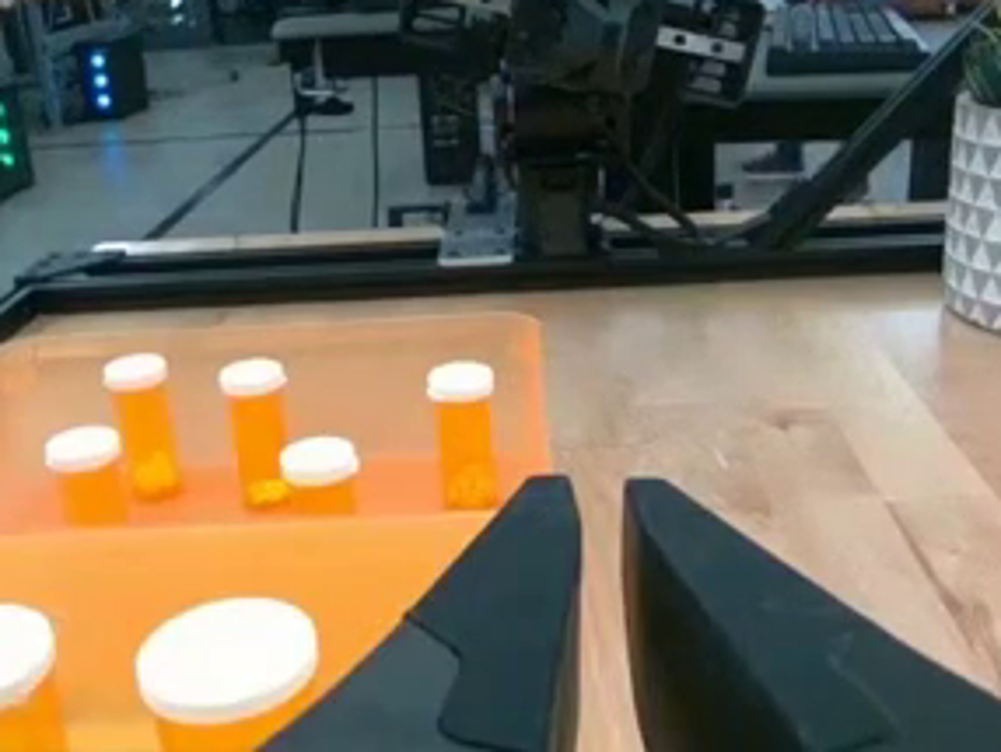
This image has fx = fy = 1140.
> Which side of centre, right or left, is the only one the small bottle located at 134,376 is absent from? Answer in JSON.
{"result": "right"}
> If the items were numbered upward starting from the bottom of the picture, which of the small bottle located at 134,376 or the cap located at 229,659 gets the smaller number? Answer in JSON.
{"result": "the cap"}
